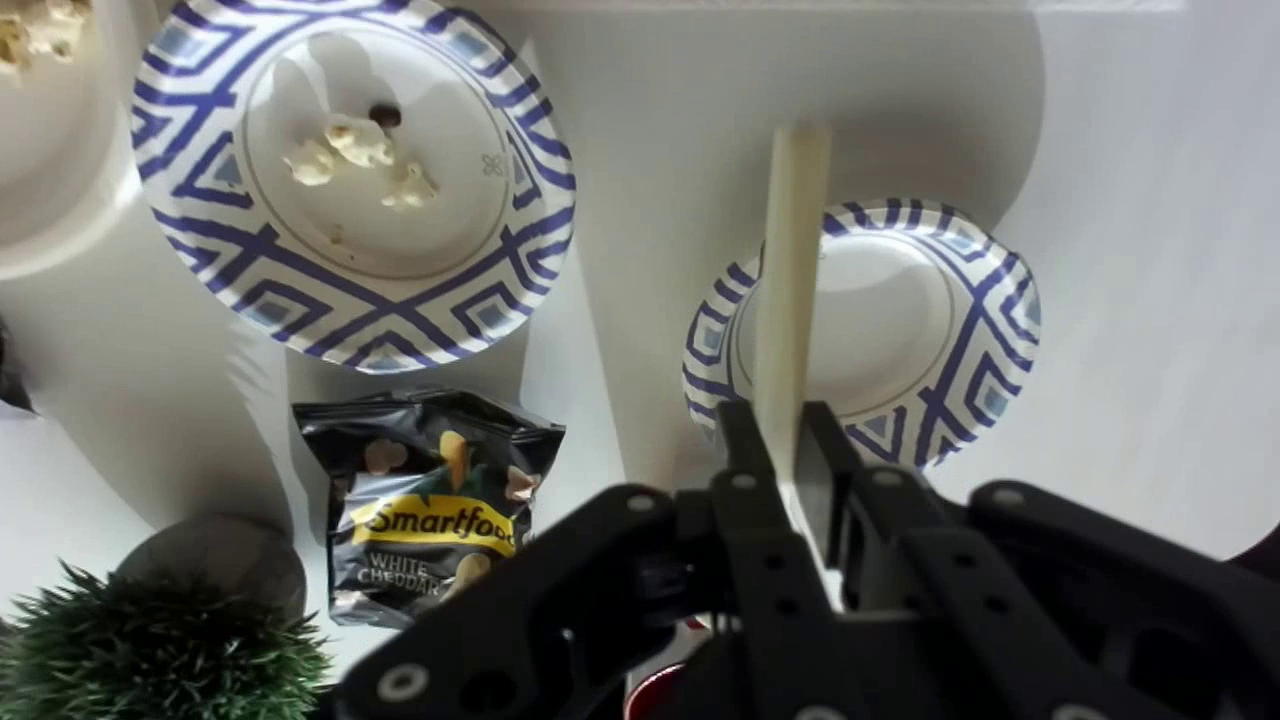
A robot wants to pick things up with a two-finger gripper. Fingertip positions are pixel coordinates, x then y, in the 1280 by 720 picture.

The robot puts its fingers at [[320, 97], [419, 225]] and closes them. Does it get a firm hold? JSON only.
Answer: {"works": true}

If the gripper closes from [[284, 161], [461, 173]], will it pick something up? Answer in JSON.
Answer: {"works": false, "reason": "slips"}

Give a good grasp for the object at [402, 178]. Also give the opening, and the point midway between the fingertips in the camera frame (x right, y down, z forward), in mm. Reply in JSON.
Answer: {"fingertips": [[289, 104], [443, 227]], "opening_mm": 70, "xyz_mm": [-108, -77, 287]}

